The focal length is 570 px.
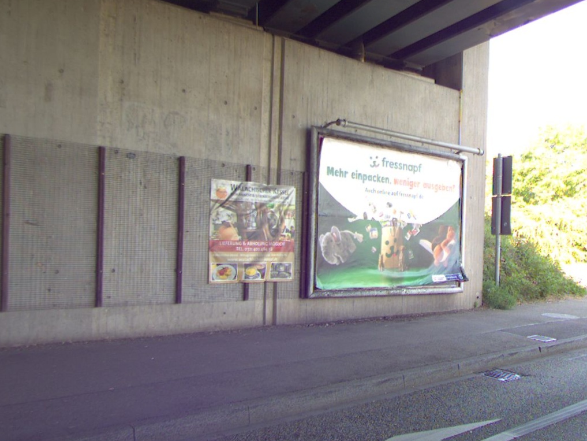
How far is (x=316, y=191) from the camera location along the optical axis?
9449 mm

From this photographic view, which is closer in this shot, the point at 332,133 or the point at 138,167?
the point at 138,167

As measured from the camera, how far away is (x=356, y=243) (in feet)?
32.7

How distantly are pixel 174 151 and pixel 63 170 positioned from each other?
1441mm

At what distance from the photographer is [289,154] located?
9365mm

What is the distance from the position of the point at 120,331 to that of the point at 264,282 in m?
2.24

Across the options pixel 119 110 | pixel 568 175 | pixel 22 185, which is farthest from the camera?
pixel 568 175

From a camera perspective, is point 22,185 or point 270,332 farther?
point 270,332

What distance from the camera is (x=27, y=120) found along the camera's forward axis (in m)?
7.38

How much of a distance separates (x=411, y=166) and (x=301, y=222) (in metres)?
2.64

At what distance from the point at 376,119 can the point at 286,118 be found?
1.93m

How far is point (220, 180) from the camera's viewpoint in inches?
343

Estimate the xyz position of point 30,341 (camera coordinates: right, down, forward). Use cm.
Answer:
(-313, 142, 732)

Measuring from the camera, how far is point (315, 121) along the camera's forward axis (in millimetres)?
9678

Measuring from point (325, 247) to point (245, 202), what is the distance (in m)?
1.59

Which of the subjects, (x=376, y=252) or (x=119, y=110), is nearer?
(x=119, y=110)

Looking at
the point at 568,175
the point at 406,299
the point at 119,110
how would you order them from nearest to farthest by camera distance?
the point at 119,110
the point at 406,299
the point at 568,175

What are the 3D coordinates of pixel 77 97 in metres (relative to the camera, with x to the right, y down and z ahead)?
(-2.67, -1.48, 7.68)

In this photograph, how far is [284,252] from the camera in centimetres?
930

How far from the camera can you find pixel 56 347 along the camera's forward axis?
23.5 feet

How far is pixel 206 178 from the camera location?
8.59 metres

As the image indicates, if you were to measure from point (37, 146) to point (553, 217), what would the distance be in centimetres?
4664

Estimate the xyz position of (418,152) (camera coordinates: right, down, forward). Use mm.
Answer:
(2410, -1242, 10797)
